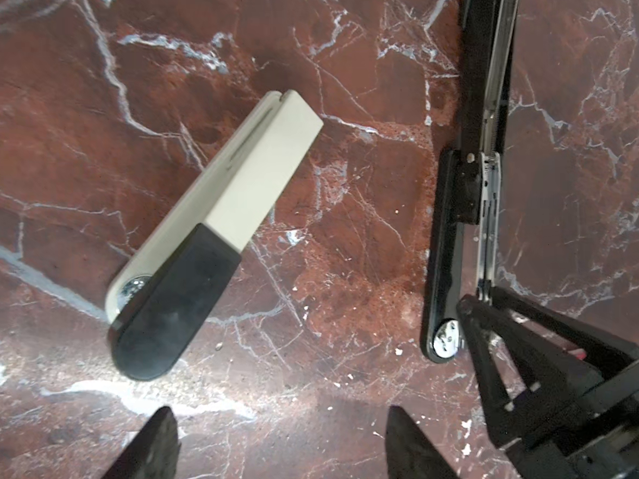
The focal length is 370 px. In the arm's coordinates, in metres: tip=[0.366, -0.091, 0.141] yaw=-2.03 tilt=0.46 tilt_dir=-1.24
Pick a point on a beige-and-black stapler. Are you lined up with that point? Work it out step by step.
Beige-and-black stapler: at (240, 189)
Spot straight below the gripper: (202, 279)
Error right in the picture ≈ 0.012 m
Error up in the picture ≈ 0.053 m
Picture right, in the arm's axes = (cos(yaw), sin(yaw)) = (cos(-2.03), sin(-2.03)) = (-0.443, -0.896)
Picture up, in the arm's axes = (-sin(yaw), cos(yaw)) = (0.896, -0.443)
Move = error right × picture right + error up × picture up = 0.012 × (-0.443, -0.896) + 0.053 × (0.896, -0.443) = (0.042, -0.034) m
Target = tip + move = (0.366, -0.091) + (0.042, -0.034) = (0.408, -0.125) m
Length of the move = √(0.042² + (-0.034)²) = 0.054 m
Lined up (within 0.02 m)? 0.054 ≥ 0.02, so no
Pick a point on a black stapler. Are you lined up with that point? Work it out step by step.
Black stapler: at (489, 64)
Spot straight below the gripper: (202, 279)
Error right in the picture ≈ 0.179 m
Error up in the picture ≈ 0.122 m
Picture right, in the arm's axes = (cos(yaw), sin(yaw)) = (cos(-2.03), sin(-2.03)) = (-0.443, -0.896)
Picture up, in the arm's axes = (-sin(yaw), cos(yaw)) = (0.896, -0.443)
Move = error right × picture right + error up × picture up = 0.179 × (-0.443, -0.896) + 0.122 × (0.896, -0.443) = (0.030, -0.214) m
Target = tip + move = (0.366, -0.091) + (0.030, -0.214) = (0.396, -0.305) m
Length of the move = √(0.030² + (-0.214)²) = 0.216 m
Lined up (within 0.02 m)? 0.216 ≥ 0.02, so no
